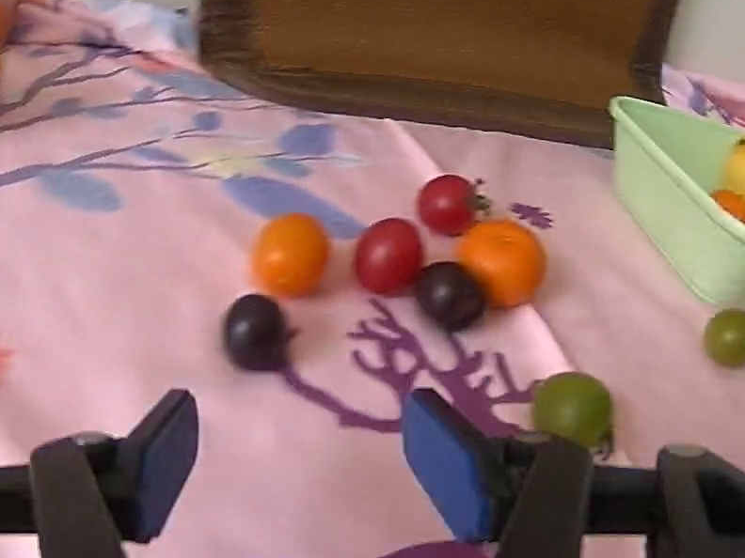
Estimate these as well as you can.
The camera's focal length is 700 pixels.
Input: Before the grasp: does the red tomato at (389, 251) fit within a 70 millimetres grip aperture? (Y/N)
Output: Y
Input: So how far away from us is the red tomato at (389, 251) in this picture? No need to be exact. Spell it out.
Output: two hundred seventy-one millimetres
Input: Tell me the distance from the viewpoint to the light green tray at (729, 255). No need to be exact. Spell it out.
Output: three hundred six millimetres
